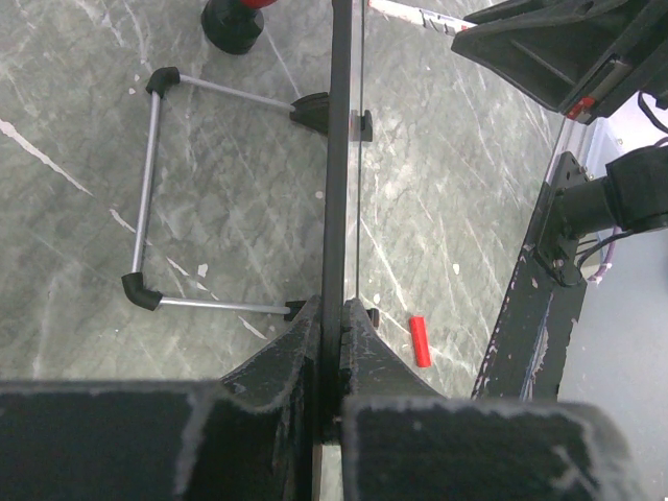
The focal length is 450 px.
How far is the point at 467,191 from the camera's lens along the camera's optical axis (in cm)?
46.4

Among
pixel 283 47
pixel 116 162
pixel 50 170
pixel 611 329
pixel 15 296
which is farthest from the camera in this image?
pixel 611 329

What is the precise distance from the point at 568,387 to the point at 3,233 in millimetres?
524

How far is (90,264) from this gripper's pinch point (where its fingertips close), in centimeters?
17.1

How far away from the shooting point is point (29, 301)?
234mm

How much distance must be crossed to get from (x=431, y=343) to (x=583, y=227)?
0.28 m

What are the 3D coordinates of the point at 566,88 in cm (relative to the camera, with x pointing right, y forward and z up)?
(14.3, 26.9, 10.0)

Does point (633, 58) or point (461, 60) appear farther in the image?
point (461, 60)

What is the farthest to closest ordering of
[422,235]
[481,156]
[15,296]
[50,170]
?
1. [481,156]
2. [422,235]
3. [50,170]
4. [15,296]

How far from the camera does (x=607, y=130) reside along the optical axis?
0.72 m

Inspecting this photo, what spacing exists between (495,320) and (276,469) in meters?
0.42

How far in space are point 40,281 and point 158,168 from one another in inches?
3.65

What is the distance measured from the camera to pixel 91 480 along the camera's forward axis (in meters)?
0.03

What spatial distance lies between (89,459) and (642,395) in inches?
29.00

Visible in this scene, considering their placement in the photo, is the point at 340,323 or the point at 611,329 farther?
the point at 611,329

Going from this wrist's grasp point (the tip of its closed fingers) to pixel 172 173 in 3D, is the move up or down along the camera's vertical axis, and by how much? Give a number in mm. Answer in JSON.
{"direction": "up", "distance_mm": 67}

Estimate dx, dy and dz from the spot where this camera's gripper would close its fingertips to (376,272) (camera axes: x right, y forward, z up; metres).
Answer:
(0.034, 0.219, 0.000)

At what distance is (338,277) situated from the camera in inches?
4.52

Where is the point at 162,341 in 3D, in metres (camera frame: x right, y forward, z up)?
(-0.099, 0.265, -0.053)

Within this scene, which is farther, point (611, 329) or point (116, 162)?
point (611, 329)

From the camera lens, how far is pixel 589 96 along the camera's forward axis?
26.0 cm

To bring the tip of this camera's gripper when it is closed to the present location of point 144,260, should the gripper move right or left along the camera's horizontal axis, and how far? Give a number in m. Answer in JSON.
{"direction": "left", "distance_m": 0.112}

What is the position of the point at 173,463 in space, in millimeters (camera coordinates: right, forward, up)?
(-11, 31, -15)

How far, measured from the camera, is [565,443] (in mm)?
31

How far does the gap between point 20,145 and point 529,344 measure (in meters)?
0.46

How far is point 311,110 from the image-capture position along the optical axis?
0.35 meters

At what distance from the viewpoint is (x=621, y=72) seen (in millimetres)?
239
